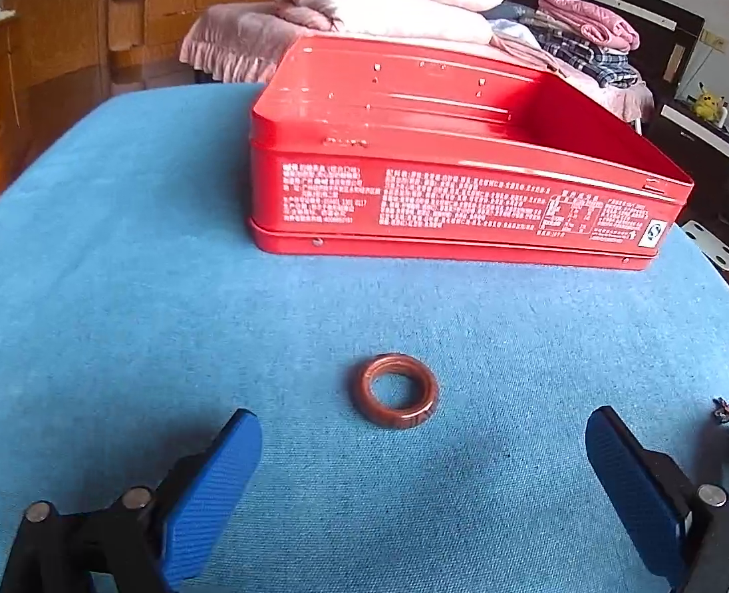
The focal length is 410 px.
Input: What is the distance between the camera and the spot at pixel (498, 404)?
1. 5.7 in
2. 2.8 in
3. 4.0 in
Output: 1. 5.7 in
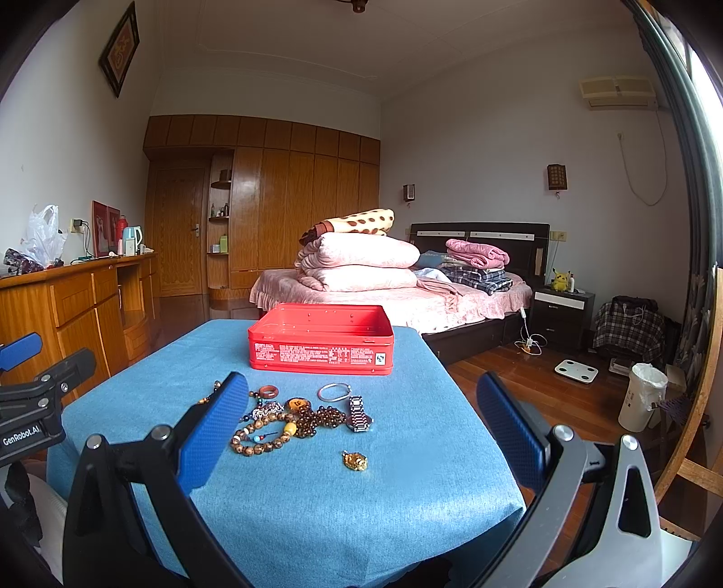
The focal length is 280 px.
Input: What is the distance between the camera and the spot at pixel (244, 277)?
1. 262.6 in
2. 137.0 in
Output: 2. 137.0 in
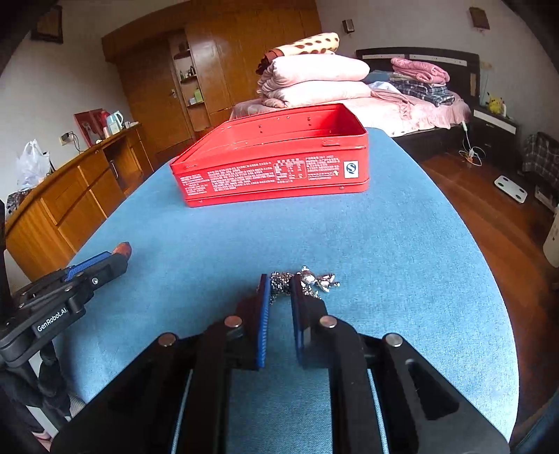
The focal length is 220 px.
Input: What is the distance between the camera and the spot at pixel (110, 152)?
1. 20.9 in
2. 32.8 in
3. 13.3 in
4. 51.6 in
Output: 4. 51.6 in
